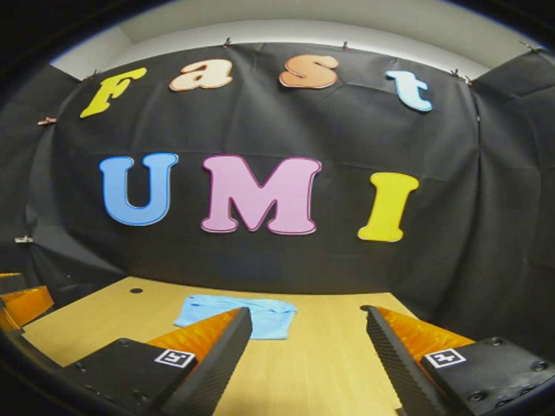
Prompt: Quick one: depth of pixel (x=248, y=294) in centimetres?
Response: 81 cm

Prompt: Say the depth of pixel (x=446, y=169). Use centimetres.
Response: 65 cm

Prompt: I'm wondering how far pixel (x=467, y=282) is from pixel (x=323, y=276). Use centimetres.
Response: 63 cm

Prompt: I'd like the distance from the camera to pixel (x=467, y=282). Use centimetres.
Response: 60 cm

Prompt: Can you measure pixel (x=446, y=169) to pixel (x=238, y=149) in centimetres?
Response: 77 cm

Prompt: Give me the depth of pixel (x=382, y=219). Use centimetres.
Response: 72 cm

